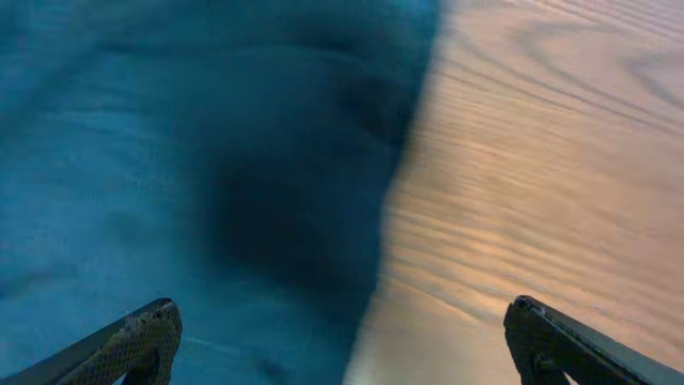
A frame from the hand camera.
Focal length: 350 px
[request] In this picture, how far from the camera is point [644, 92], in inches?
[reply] 12.5
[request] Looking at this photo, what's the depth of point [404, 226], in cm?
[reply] 26.8
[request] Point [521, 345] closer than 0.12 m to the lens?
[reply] yes
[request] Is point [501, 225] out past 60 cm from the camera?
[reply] no
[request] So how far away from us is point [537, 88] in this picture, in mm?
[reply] 306
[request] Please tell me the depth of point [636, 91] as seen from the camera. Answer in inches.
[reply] 12.5
